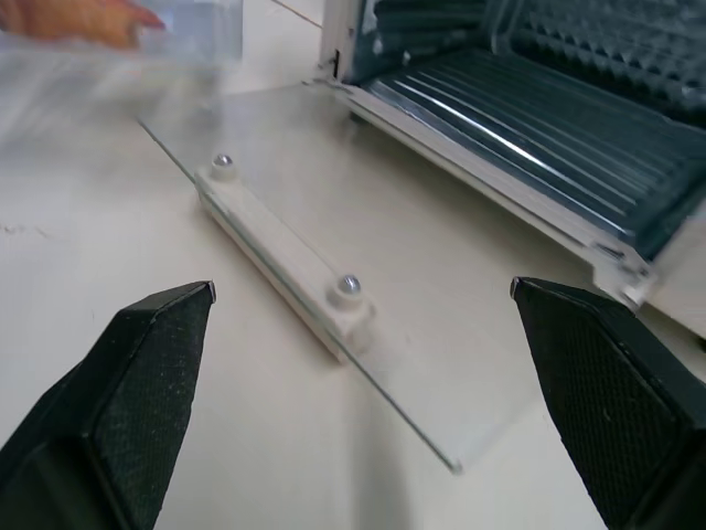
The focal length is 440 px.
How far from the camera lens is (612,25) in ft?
1.139

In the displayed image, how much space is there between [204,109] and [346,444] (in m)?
0.272

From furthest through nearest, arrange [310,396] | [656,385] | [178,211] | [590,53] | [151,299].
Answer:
[590,53]
[178,211]
[310,396]
[151,299]
[656,385]

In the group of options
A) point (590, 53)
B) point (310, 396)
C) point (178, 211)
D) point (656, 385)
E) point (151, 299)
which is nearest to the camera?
point (656, 385)

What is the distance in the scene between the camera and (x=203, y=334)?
9.6 cm

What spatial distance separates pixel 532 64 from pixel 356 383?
0.351m

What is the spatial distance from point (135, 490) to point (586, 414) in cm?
7.2

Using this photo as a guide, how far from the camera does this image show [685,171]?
27.6cm

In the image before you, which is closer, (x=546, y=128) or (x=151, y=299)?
(x=151, y=299)

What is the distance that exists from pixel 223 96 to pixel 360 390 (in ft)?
0.896

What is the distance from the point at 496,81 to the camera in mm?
350

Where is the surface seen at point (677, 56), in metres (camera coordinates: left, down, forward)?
(-0.250, -0.157, 0.326)

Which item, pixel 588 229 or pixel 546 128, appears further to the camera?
pixel 546 128

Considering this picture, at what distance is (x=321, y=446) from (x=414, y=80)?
265 millimetres

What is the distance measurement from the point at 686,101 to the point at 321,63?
0.917 ft

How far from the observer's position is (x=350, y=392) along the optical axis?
0.180 metres

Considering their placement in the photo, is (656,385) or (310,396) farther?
(310,396)

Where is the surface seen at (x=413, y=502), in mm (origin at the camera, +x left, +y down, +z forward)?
(-22, 82, 148)

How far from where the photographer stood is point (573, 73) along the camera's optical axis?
0.381m

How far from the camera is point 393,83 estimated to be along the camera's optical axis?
1.028 feet

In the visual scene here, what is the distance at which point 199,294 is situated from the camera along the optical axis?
9.3 cm

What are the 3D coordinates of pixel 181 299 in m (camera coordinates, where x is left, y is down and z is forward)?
(0.032, 0.007, 0.084)

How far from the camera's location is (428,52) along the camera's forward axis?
360mm
